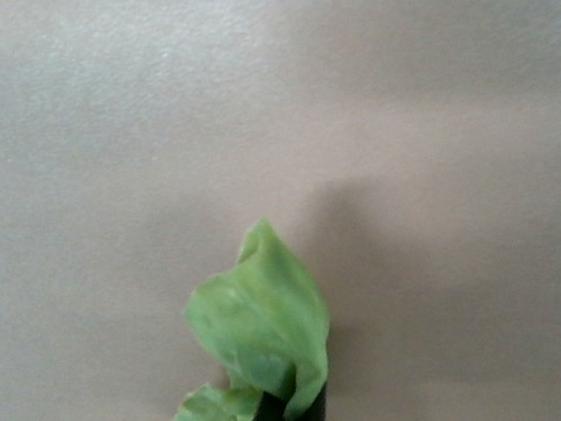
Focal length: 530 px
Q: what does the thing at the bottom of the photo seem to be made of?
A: it looks like soft, leafy plant material, like lettuce.
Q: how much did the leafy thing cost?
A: can't tell from a photo
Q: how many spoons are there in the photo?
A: there are zero spoons in view.
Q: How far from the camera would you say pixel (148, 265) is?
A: 18 cm or so.
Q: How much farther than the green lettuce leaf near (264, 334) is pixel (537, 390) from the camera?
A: It's 4 cm farther away.
